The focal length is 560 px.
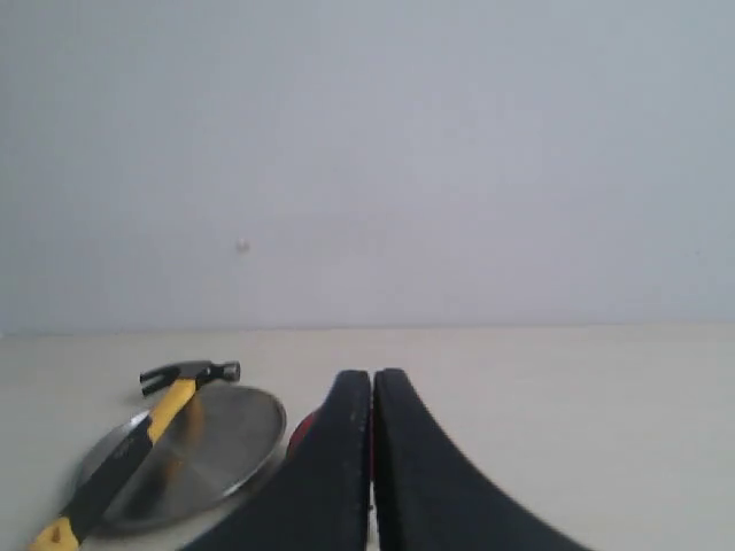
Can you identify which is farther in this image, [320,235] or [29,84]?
[29,84]

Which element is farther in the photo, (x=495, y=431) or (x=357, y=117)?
(x=357, y=117)

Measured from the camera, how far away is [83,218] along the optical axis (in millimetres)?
889

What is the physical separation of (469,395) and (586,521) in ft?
0.61

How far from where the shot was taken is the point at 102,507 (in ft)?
1.56

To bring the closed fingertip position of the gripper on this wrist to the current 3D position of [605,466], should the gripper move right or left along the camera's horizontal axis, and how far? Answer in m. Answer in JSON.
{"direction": "right", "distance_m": 0.186}

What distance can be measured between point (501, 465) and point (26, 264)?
865 mm

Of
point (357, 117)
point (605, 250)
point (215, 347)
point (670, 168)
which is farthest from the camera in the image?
point (215, 347)

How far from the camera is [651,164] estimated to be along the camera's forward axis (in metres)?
0.59

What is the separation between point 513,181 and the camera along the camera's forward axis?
2.106 ft

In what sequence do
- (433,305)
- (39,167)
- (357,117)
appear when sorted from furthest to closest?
(39,167) → (433,305) → (357,117)

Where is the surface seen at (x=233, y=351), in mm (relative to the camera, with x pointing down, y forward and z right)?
(135, 782, -181)

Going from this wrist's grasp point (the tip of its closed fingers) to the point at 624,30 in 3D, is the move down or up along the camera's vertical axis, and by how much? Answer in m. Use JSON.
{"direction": "up", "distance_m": 0.251}

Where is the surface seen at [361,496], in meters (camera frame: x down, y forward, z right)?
(0.032, 0.076, -0.001)

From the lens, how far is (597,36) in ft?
1.86

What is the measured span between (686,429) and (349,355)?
14.52 inches

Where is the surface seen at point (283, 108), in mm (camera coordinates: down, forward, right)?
(-182, 710, -103)

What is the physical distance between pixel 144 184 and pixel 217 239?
5.33 inches

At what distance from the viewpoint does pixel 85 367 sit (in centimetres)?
82.8

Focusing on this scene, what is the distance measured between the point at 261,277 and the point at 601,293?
0.45m

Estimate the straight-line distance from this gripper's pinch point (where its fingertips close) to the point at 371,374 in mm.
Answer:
538

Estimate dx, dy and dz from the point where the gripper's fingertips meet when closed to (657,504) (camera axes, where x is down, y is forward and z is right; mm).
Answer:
(142, 280, 203)

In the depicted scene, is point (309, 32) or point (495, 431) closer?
point (495, 431)

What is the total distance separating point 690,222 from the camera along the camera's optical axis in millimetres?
595

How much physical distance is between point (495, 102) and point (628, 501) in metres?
0.41

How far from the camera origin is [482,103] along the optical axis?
2.049 ft

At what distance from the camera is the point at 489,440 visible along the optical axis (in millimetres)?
501
